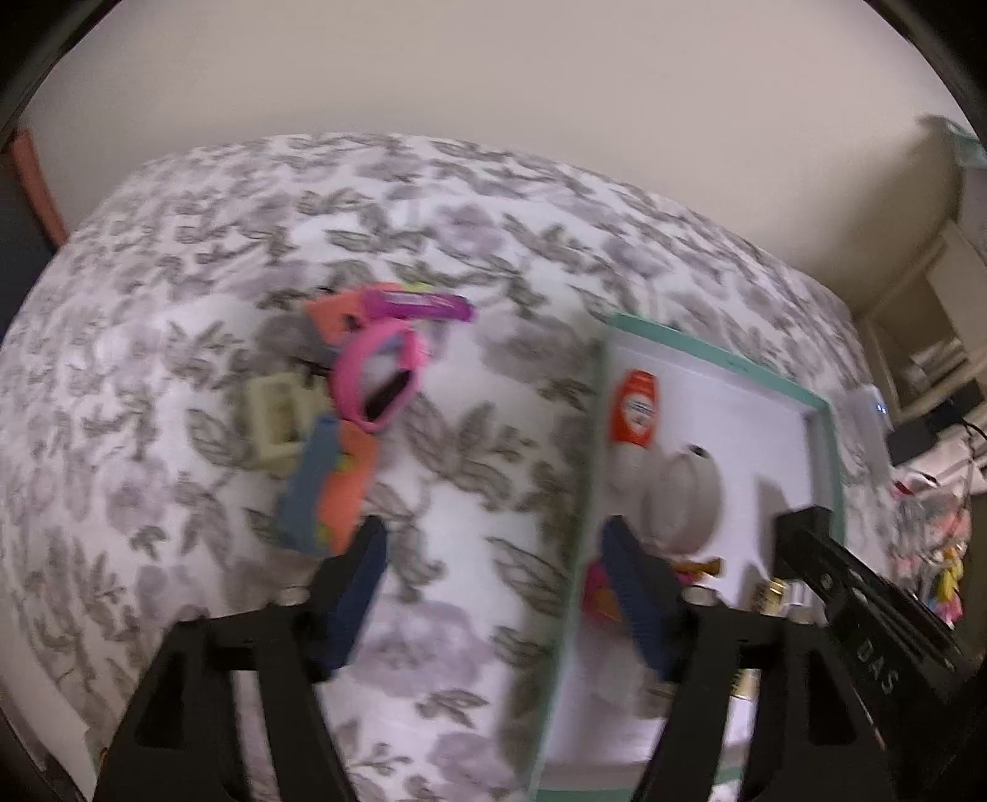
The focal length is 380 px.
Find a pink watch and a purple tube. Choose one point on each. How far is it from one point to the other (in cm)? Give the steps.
Pink watch: pixel (371, 413), depth ≈ 20.6 cm
Purple tube: pixel (399, 305), depth ≈ 20.5 cm
Offset in the image plane ≈ 6.4 cm
Depth offset = 20.6 − 20.5 = 0.1 cm
Straight-line distance = √(offset in the image plane² + depth offset²) = √(6.4² + 0.1²) = 6.4 cm
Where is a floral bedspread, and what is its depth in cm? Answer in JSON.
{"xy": [176, 516], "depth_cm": 17.1}
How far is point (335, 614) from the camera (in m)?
0.070
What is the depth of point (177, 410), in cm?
19.8
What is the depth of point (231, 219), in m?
0.280
